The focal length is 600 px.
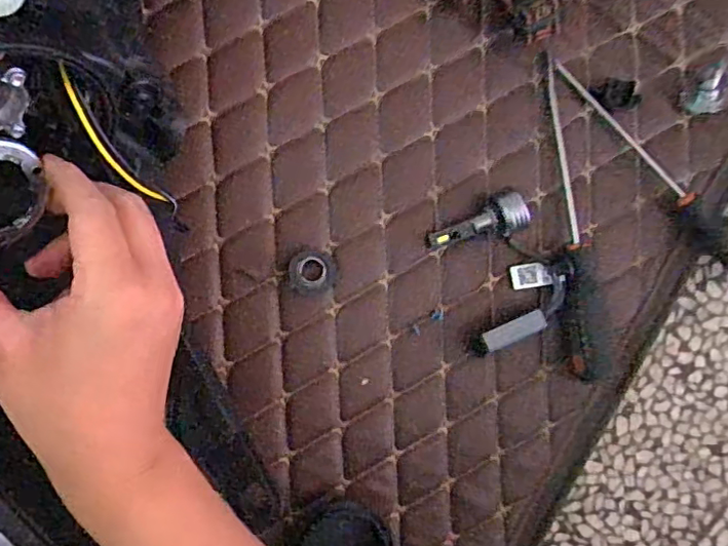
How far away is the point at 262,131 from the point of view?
0.438m

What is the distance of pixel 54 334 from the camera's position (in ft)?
0.774

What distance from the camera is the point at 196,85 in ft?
1.400

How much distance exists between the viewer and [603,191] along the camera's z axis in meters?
0.488

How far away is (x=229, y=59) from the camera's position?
432 mm

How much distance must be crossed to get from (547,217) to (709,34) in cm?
19.4

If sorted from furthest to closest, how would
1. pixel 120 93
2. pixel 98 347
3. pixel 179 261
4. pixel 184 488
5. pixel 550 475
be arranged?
pixel 550 475, pixel 179 261, pixel 120 93, pixel 184 488, pixel 98 347

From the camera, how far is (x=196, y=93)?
0.427 meters

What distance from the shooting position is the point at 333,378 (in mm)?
454

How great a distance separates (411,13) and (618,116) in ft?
0.595

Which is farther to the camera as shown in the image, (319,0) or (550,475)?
(550,475)

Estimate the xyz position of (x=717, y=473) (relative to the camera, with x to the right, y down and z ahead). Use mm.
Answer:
(307, 176, 540)

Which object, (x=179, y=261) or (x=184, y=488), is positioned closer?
(x=184, y=488)

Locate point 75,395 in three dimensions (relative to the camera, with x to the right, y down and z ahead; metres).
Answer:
(-0.119, 0.051, 0.237)

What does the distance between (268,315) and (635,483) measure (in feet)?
1.137

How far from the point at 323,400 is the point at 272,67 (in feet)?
0.827

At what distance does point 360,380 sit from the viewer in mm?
456

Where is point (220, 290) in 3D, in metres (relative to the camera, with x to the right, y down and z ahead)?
(-0.107, 0.013, 0.436)

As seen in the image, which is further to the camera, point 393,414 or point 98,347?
point 393,414

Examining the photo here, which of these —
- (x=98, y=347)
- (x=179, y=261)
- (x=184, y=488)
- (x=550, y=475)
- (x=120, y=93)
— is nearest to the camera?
(x=98, y=347)

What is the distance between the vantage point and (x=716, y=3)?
493 millimetres

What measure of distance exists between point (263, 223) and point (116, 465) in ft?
0.757

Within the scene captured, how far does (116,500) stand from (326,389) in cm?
22.1
